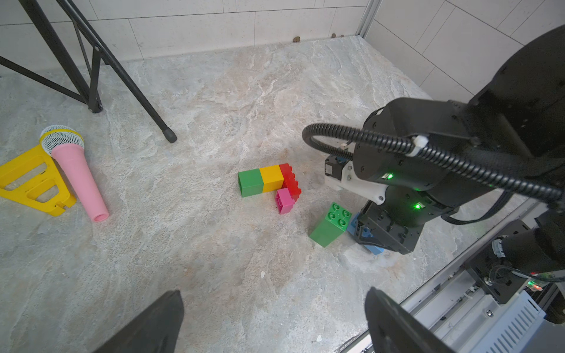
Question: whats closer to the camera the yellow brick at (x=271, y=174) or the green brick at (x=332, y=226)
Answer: The green brick is in front.

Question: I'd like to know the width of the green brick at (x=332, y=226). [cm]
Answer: Somewhere near 3.2 cm.

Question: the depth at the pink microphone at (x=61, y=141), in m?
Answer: About 0.308 m.

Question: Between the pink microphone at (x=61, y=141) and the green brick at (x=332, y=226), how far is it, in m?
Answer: The distance is about 0.431 m.

